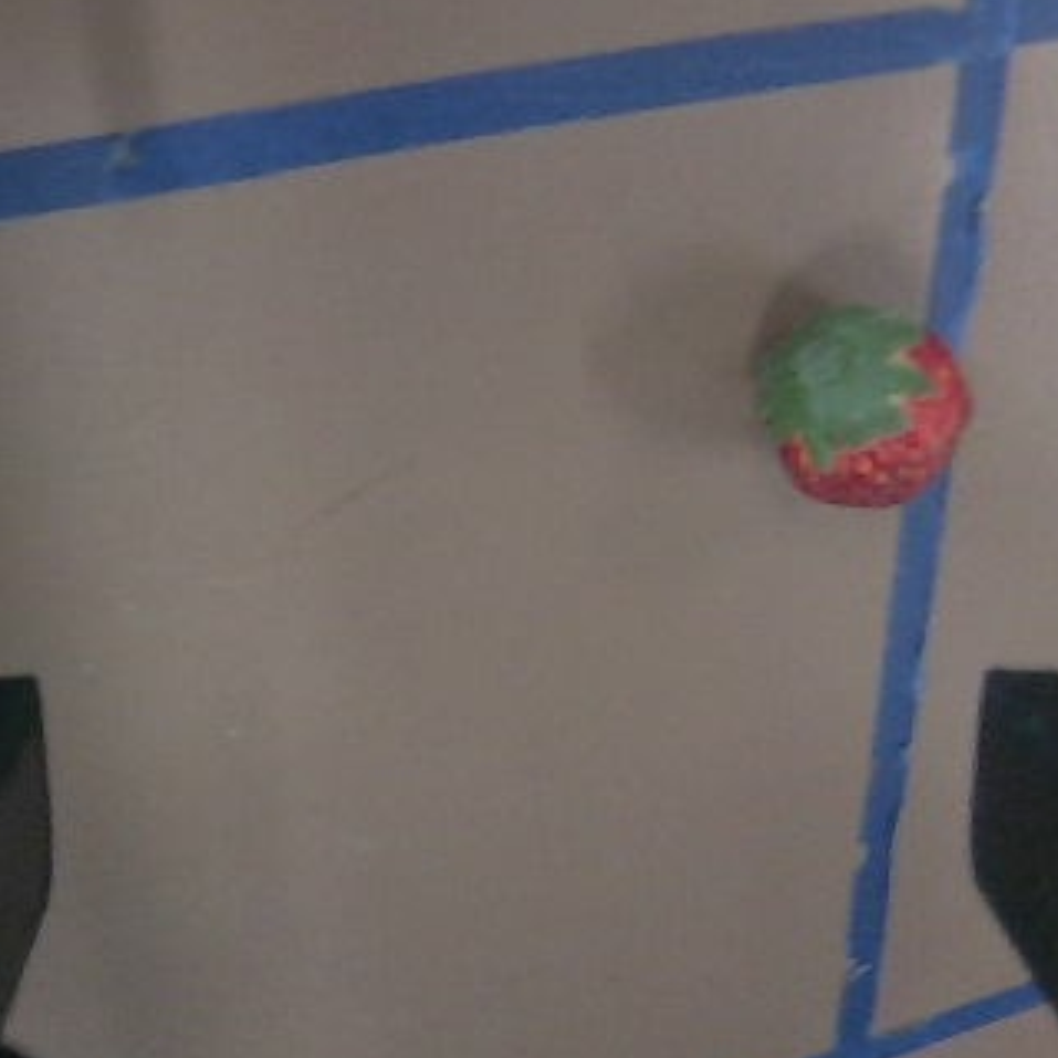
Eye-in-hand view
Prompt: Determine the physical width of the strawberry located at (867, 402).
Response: 3.0 cm

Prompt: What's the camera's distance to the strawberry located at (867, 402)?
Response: 23.6 cm

